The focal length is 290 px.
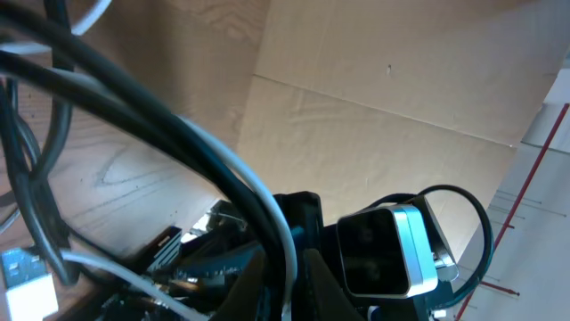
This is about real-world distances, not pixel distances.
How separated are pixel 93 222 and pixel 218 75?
0.358 meters

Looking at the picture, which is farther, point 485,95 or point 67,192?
point 485,95

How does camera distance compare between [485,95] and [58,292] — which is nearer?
[58,292]

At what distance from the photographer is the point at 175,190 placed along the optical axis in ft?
1.779

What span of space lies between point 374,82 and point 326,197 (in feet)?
1.183

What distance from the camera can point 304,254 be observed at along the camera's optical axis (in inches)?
3.37

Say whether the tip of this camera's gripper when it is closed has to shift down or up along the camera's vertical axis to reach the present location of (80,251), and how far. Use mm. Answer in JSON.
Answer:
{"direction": "down", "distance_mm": 70}

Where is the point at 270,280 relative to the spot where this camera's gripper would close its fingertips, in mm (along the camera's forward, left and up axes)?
(-15, 4, 0)

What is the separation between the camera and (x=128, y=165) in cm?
37.3

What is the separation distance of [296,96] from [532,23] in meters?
0.617

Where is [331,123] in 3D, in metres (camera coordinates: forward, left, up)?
(0.831, -0.127, 0.107)

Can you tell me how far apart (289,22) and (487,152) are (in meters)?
0.651

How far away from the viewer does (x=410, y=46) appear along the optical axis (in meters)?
0.761

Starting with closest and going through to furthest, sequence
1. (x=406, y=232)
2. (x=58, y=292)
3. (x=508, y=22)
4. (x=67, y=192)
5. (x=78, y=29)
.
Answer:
1. (x=406, y=232)
2. (x=78, y=29)
3. (x=67, y=192)
4. (x=58, y=292)
5. (x=508, y=22)

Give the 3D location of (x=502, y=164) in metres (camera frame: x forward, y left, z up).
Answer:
(0.793, -0.596, -0.011)

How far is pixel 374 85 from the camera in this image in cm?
79.2

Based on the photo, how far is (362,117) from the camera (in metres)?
0.816

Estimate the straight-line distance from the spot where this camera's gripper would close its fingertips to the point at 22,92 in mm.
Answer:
244

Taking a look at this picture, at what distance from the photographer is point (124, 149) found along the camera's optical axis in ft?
1.158

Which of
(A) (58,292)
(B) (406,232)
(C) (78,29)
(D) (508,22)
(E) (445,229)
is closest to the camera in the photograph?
(B) (406,232)

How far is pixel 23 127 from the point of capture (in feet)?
0.722

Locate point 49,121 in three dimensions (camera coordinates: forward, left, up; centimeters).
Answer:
(24.3, 20.2, 3.3)

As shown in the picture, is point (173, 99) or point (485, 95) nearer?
point (173, 99)

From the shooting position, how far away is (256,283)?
0.069 meters

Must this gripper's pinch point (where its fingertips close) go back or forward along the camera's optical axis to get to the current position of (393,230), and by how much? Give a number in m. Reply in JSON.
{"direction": "forward", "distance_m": 0.051}

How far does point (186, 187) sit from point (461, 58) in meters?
0.755

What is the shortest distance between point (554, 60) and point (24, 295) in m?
1.087
